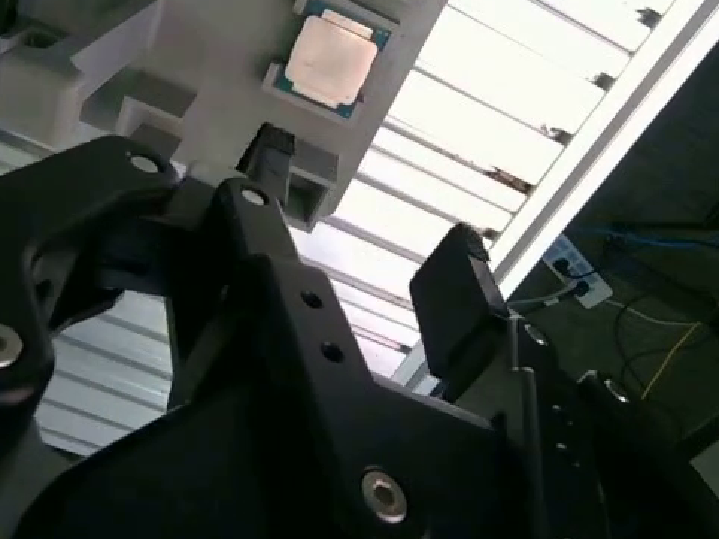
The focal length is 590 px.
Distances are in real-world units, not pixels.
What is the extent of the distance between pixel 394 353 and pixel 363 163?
6.49 inches

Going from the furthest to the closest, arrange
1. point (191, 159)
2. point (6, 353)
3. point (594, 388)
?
point (191, 159)
point (594, 388)
point (6, 353)

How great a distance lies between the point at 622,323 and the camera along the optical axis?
4.831 feet

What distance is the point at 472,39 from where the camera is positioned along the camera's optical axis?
330 millimetres

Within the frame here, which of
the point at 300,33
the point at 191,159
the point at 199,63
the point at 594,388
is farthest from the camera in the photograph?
the point at 191,159

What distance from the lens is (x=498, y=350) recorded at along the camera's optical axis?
123 mm

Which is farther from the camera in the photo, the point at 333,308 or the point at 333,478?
the point at 333,308

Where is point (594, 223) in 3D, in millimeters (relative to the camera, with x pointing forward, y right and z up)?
(1293, 504, 101)

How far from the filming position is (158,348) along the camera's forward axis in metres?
0.468

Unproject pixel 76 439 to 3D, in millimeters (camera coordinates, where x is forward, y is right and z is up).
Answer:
(531, -257, -155)

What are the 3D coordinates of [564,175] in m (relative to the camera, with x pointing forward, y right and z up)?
(0.379, 0.130, 0.060)

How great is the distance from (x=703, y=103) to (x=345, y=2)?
3.591 ft

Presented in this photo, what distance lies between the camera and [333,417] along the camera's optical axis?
70 millimetres

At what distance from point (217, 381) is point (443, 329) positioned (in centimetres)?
6.6

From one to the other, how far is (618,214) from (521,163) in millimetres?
1014

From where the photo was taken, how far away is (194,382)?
0.095m

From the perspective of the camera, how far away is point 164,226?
101 mm

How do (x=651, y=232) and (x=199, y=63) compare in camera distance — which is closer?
(x=199, y=63)

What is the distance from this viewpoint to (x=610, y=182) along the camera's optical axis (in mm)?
1240

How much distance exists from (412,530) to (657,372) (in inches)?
66.83

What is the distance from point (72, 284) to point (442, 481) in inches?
2.52

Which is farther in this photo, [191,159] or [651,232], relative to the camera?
[651,232]

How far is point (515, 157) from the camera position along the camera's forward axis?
37.3cm
